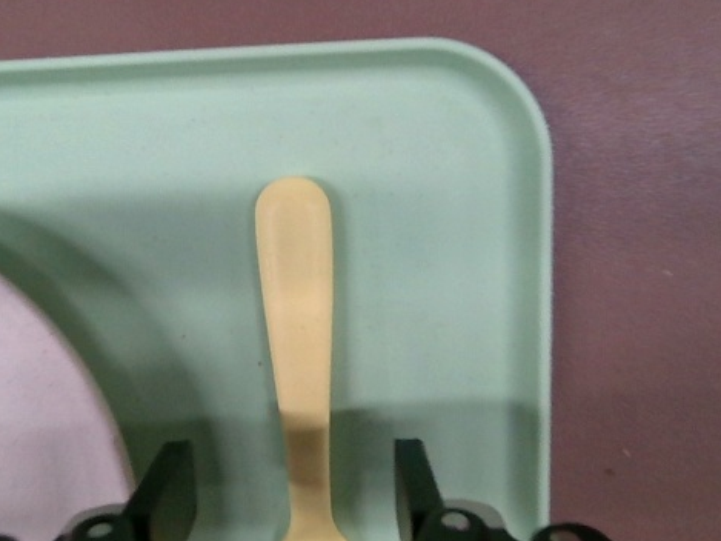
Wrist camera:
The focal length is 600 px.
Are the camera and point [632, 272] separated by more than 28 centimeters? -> no
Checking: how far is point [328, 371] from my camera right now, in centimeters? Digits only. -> 17
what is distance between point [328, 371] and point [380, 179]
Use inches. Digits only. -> 2
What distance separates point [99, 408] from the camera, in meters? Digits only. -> 0.17
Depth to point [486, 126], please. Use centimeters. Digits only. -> 17
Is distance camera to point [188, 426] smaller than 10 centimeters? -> no
